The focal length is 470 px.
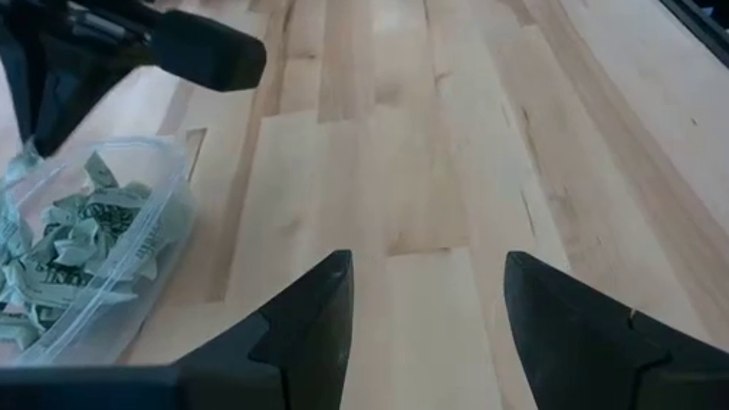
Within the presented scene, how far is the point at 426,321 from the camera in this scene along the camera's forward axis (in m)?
0.219

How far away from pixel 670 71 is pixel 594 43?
0.057 meters

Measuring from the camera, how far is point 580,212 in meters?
0.238

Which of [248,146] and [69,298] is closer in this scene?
[69,298]

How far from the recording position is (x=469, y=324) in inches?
8.40

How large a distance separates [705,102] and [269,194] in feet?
0.898

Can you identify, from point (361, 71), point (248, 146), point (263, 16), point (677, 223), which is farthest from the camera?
point (263, 16)

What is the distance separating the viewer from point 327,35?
0.415 meters

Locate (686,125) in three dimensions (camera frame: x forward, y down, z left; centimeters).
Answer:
(26.0, -4.6, -18.9)

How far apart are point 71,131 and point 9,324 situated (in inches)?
3.81

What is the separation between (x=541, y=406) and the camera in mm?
87

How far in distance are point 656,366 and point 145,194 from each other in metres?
0.310

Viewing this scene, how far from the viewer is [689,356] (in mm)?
59

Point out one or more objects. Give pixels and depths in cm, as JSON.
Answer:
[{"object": "tub", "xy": [140, 279], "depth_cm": 24.5}]

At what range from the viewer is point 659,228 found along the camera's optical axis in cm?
22.3

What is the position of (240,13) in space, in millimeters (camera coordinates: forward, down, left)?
(479, -197, 127)

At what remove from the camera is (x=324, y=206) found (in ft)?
0.923

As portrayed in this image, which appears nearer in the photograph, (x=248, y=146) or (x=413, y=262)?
(x=413, y=262)
